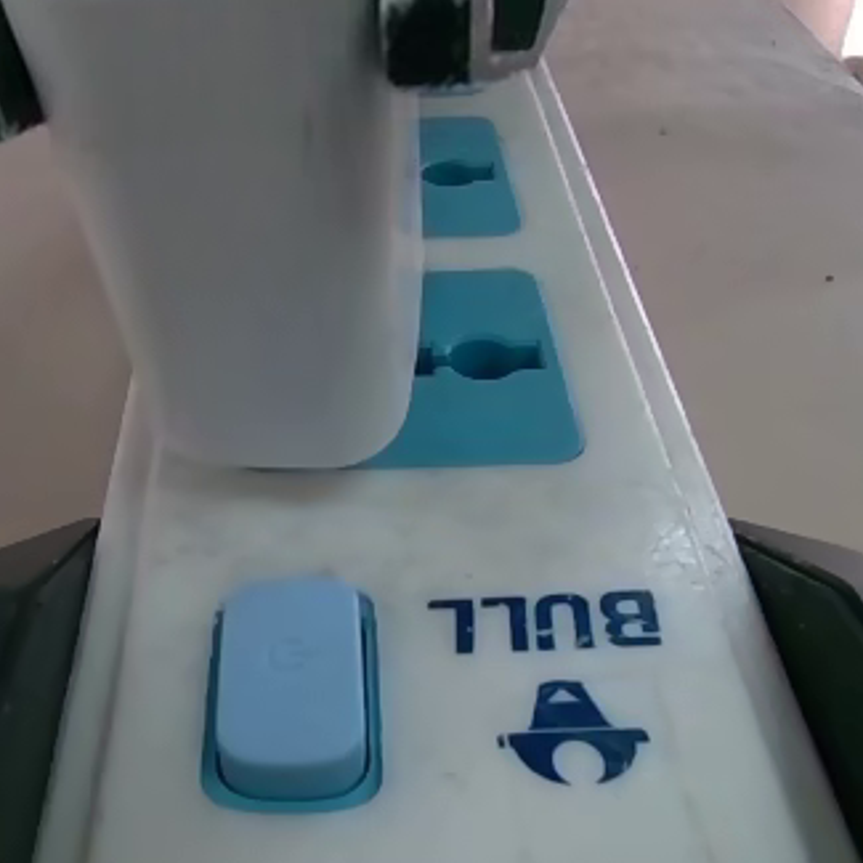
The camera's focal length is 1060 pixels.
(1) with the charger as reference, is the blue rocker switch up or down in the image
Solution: down
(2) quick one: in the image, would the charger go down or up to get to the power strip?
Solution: down
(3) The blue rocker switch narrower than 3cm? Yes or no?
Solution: yes
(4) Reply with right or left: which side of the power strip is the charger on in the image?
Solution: left
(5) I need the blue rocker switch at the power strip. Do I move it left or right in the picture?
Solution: right
